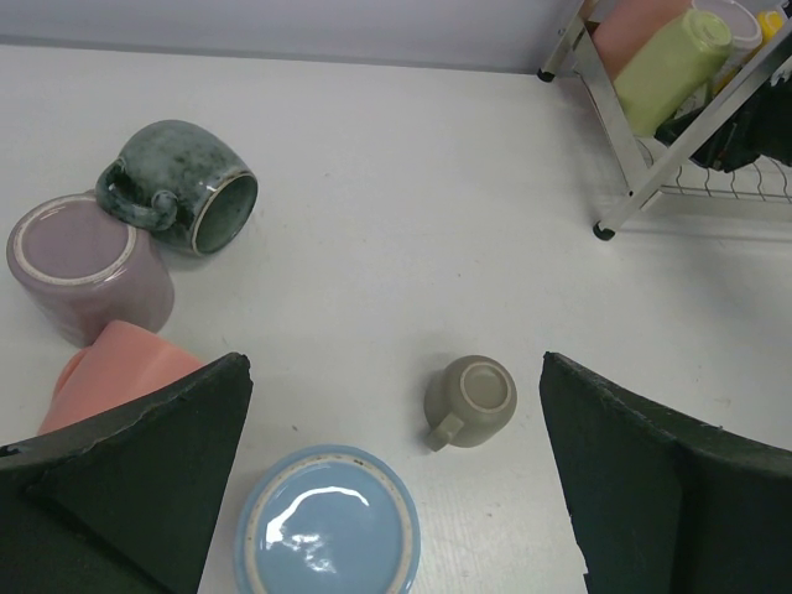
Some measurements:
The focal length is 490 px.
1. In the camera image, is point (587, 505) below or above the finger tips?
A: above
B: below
B
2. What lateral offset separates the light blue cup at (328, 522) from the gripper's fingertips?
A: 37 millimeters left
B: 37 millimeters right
A
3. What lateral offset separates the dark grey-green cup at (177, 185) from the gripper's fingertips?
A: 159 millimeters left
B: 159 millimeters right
A
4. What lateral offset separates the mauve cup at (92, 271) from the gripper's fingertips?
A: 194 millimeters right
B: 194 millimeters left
B
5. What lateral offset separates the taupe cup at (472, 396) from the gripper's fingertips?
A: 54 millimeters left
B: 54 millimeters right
B
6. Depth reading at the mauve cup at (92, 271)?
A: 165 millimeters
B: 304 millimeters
B
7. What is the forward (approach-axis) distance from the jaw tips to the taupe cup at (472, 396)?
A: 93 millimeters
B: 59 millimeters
A
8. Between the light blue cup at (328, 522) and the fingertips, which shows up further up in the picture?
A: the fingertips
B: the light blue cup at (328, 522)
A
